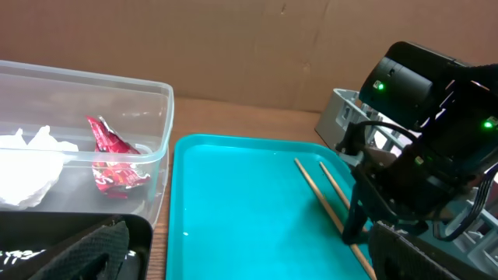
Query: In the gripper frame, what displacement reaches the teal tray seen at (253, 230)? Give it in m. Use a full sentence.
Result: In the end effector's own frame, reaching the teal tray seen at (253, 230) takes a move of 0.005 metres right, 0.160 metres down and 0.156 metres forward.
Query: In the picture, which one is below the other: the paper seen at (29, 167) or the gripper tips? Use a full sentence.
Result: In the picture, the gripper tips are below the paper seen at (29, 167).
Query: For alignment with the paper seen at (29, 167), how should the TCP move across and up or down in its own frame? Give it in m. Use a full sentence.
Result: In gripper coordinates, pointing the fingers straight at the paper seen at (29, 167) calls for a shift of 0.184 metres left and 0.041 metres down.
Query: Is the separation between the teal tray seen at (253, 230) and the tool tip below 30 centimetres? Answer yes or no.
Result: Yes.
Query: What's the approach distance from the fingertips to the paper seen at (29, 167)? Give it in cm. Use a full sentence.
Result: To be level with the paper seen at (29, 167), the gripper must still advance 10.8 centimetres.
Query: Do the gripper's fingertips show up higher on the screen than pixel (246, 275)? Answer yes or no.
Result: Yes.
